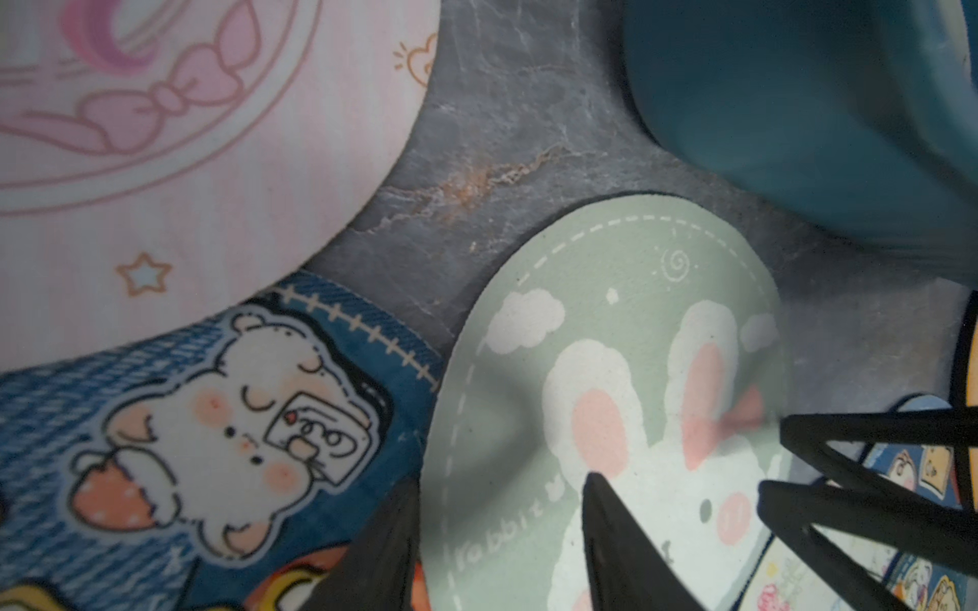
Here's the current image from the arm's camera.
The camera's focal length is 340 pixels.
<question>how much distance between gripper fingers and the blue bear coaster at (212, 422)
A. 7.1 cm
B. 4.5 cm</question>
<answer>A.</answer>
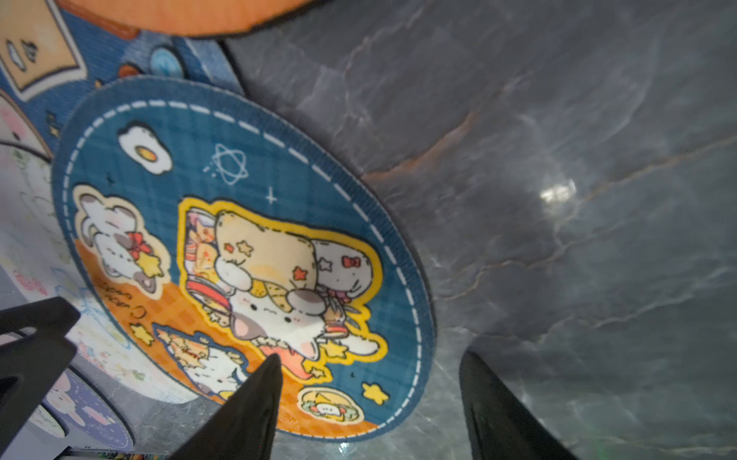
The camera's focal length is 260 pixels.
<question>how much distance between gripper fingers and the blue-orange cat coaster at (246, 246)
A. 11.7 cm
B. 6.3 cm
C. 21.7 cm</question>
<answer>B.</answer>
